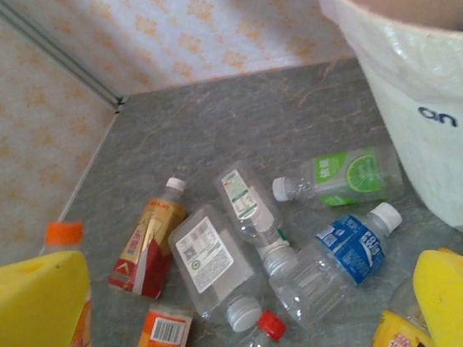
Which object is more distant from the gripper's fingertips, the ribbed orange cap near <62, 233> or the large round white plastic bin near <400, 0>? large round white plastic bin
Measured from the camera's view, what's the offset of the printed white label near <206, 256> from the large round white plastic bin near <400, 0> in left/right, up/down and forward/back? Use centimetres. 20.5 to the left, 28.9 down, 10.7 forward
